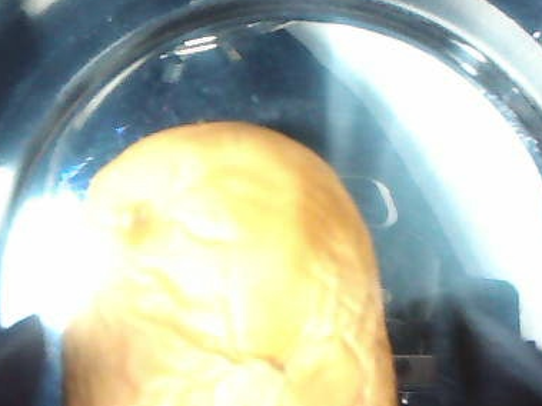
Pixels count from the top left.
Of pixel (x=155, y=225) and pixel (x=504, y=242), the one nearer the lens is pixel (x=155, y=225).
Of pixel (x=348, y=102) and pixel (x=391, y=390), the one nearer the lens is pixel (x=391, y=390).
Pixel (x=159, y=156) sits 4 in from the camera.
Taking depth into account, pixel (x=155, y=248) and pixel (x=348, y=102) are 3 in apart.
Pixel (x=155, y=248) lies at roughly 3 in from the camera.
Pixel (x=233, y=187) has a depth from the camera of 4 in.
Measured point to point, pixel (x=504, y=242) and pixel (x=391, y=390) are 3 in apart.
